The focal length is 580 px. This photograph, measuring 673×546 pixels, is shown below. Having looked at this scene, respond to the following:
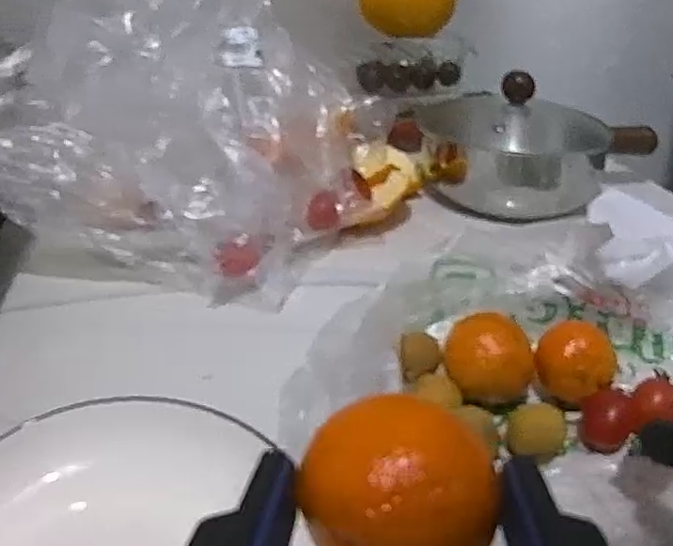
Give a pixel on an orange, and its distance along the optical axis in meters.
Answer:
(399, 492), 0.101 meters

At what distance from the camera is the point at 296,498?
4.33 inches

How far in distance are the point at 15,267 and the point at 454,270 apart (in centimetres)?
35.6

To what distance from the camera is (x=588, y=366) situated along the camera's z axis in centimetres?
24.6

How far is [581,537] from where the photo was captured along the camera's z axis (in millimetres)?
81

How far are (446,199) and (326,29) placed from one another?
0.935 feet

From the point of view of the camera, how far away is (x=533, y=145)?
433mm

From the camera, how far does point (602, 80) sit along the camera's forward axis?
30.14 inches

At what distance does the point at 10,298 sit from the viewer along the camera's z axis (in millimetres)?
387

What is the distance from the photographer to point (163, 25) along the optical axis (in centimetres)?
32.2

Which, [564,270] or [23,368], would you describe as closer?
[564,270]

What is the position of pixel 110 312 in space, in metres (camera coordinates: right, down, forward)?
(-0.151, 0.024, 0.363)

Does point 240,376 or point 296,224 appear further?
point 296,224

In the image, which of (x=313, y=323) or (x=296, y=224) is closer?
(x=313, y=323)

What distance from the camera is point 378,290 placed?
0.28 m

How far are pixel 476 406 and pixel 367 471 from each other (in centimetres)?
16.9

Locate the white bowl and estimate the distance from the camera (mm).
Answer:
(60,519), 211 mm

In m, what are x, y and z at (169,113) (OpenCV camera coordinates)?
(-0.106, -0.101, 0.343)

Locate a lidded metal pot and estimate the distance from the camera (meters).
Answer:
(516, 162), 0.411 meters

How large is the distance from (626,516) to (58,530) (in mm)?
241
